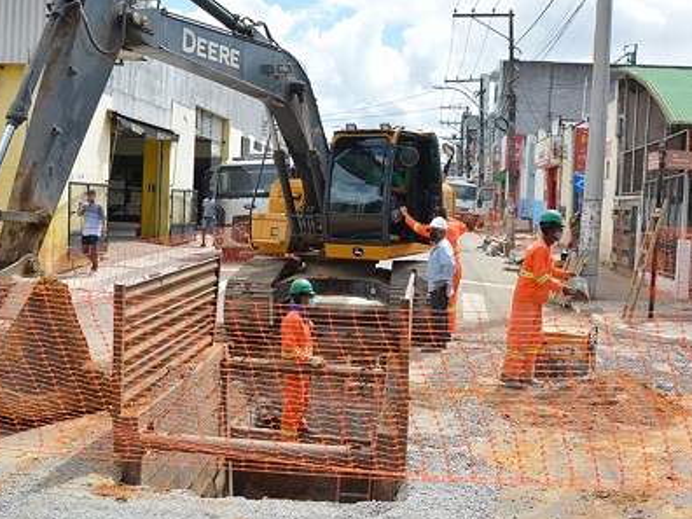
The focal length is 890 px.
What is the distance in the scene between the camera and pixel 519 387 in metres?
8.53

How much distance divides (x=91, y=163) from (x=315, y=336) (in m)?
11.7

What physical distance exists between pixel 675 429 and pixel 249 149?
103 ft

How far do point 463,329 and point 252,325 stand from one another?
3.63 m

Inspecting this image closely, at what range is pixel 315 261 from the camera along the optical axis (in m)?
11.4

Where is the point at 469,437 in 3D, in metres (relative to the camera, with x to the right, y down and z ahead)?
(0.94, 1.36, 6.86)

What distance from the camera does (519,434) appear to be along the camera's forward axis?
698 cm

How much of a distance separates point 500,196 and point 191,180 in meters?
27.7

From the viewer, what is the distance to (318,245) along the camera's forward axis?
454 inches

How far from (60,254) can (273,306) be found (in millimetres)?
9131

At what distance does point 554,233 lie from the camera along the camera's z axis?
28.7 ft

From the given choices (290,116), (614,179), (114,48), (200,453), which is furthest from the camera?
(614,179)

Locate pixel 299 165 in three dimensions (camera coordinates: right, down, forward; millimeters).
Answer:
(-565, -1150, 10875)

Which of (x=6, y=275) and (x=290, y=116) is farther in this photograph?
(x=290, y=116)

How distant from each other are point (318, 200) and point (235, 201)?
1486 centimetres

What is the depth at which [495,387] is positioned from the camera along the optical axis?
873 cm

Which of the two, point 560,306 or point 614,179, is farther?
point 614,179

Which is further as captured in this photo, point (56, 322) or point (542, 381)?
point (542, 381)

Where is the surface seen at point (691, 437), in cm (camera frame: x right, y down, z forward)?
(267, 138, 695)

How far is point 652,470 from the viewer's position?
608 centimetres

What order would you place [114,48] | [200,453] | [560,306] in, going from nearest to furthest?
[200,453], [114,48], [560,306]

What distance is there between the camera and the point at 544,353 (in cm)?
848

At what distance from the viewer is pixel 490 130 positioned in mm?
64455
